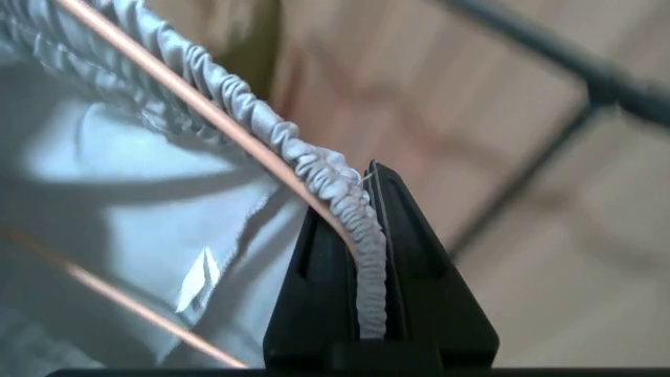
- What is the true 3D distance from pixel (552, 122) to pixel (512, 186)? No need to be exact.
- about 134 mm
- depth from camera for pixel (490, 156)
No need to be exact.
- about 625 mm
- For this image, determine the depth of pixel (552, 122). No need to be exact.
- about 556 mm
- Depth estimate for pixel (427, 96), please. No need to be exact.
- about 608 mm
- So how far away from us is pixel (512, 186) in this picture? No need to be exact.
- about 637 mm
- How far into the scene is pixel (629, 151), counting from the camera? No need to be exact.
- about 540 mm
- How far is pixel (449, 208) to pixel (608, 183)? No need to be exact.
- about 267 mm
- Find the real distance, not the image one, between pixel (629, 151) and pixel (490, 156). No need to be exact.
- about 201 mm
